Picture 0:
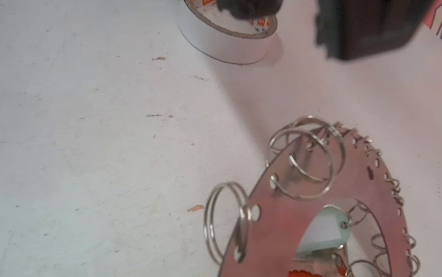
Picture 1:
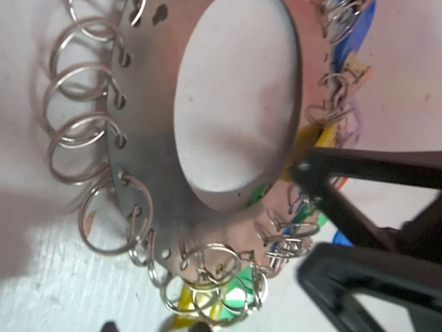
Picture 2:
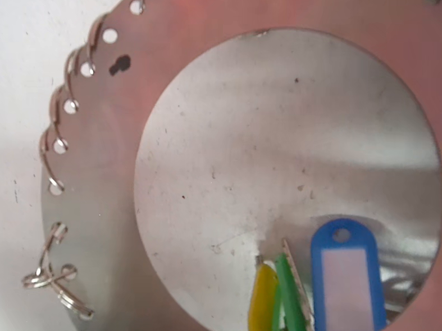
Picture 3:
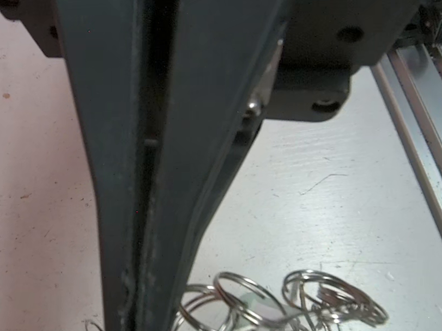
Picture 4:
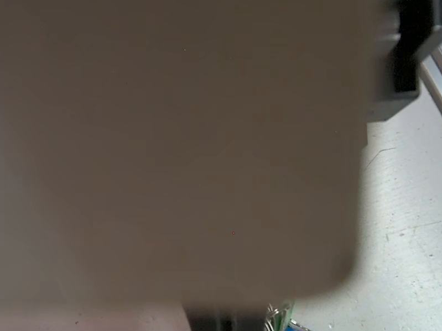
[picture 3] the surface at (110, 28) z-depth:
0.071 m
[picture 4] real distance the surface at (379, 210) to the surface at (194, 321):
0.225 m
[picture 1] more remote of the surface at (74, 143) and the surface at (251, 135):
The surface at (251, 135)
